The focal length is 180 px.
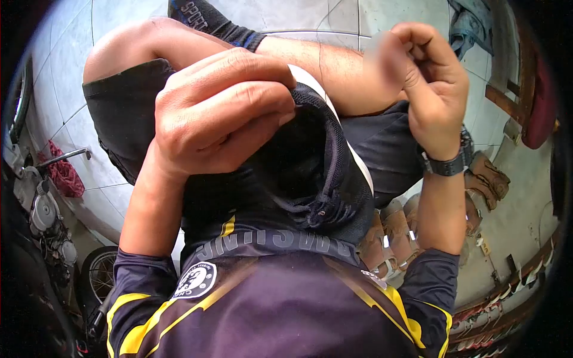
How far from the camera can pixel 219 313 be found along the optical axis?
114mm

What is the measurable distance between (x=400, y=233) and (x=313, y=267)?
0.56 metres

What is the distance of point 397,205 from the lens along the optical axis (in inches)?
23.67

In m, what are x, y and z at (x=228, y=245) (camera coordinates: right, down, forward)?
(-0.072, 0.090, 0.213)

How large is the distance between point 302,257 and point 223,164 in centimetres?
12.0

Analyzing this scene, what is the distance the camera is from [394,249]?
549 mm

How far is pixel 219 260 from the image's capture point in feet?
0.59

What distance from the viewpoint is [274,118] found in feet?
0.42

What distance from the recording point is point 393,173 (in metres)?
0.26

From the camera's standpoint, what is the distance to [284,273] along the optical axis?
155 millimetres

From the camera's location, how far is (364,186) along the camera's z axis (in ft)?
0.75

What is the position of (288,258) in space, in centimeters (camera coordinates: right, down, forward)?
(0.3, 8.3, 17.0)

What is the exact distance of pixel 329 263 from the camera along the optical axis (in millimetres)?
174

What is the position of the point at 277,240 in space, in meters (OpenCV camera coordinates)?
(-0.010, 0.083, 0.220)
